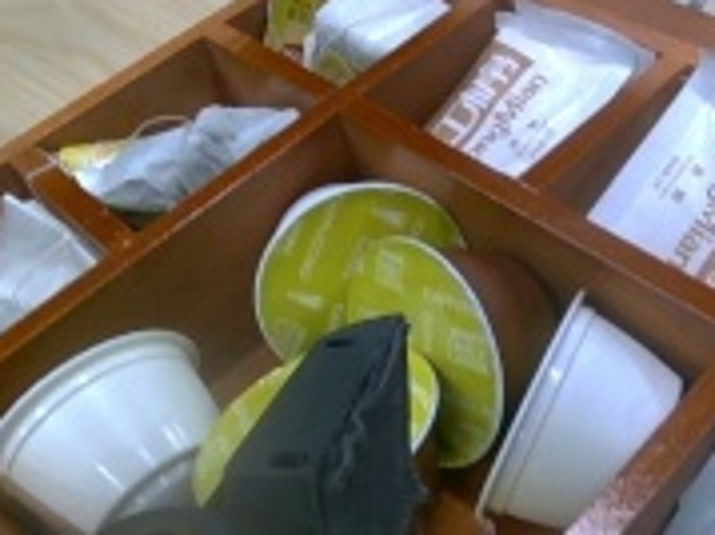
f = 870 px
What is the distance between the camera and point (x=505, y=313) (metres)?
0.186
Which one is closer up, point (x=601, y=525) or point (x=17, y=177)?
point (x=601, y=525)
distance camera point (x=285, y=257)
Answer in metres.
0.210
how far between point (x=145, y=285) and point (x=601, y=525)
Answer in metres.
0.127
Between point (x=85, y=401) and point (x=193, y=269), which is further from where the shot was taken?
point (x=193, y=269)
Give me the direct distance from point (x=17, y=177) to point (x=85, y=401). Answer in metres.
0.087
